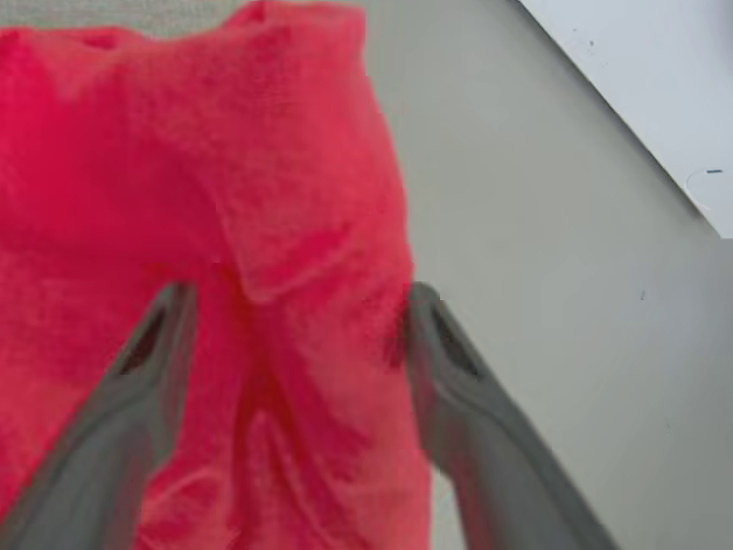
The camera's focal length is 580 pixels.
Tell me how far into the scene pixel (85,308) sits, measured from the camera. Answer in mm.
The camera is 125 millimeters from pixel (85,308).
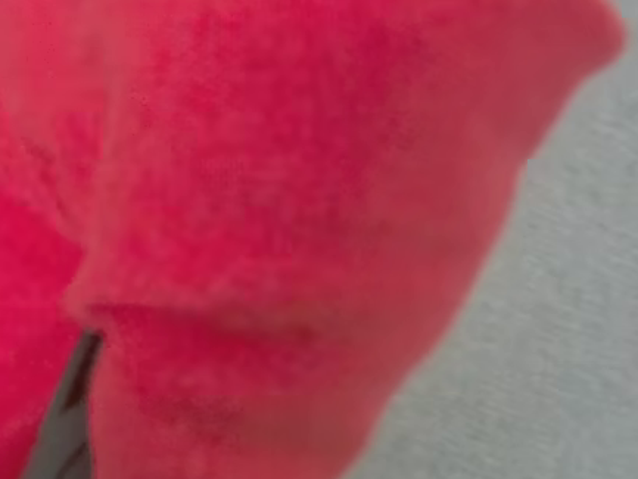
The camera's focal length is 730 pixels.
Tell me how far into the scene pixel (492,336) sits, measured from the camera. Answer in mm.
The camera is 247 millimeters from pixel (492,336).
